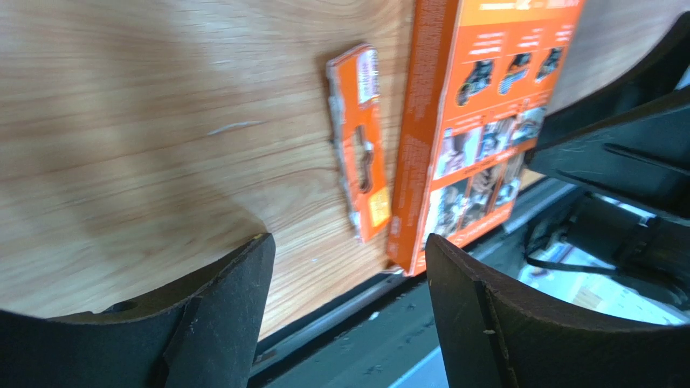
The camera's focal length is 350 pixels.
If a scanner swept across the photo starting from its right edge, which would it reach first, the card @ <478, 121> or the thin orange strip @ <360, 146>? the card
A hand sweeping in sideways from the left side of the frame would come level with which one first, the thin orange strip @ <360, 146> or the card @ <478, 121>? the thin orange strip
